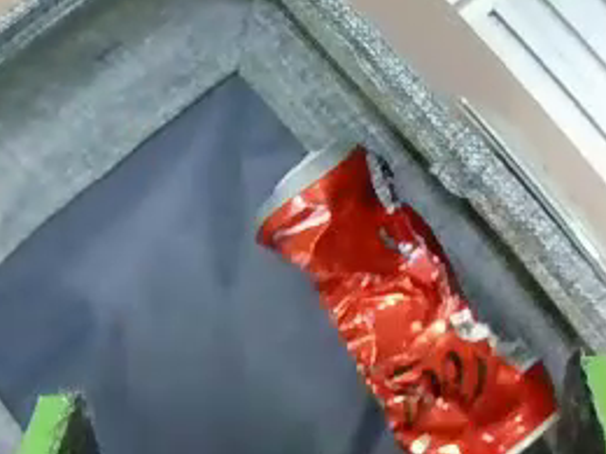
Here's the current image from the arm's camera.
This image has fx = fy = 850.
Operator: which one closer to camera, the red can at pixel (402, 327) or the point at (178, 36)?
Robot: The red can at pixel (402, 327) is closer.
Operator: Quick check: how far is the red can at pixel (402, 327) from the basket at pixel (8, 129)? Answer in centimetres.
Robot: I'd say 17.1 centimetres.
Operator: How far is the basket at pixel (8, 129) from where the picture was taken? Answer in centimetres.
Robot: 32.1 centimetres from the camera.
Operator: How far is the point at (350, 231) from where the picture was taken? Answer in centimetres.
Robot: The camera is 28.7 centimetres from the point at (350, 231).
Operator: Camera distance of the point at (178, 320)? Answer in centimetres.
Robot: Roughly 32.7 centimetres from the viewpoint.
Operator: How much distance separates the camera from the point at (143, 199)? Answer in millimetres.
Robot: 337 millimetres or so.
